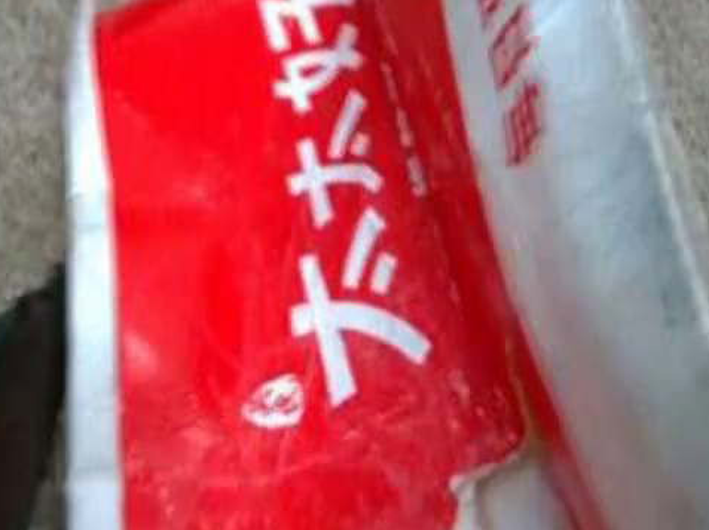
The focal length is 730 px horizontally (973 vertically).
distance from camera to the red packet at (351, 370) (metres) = 0.110
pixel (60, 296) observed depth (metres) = 0.114
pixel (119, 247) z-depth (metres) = 0.116
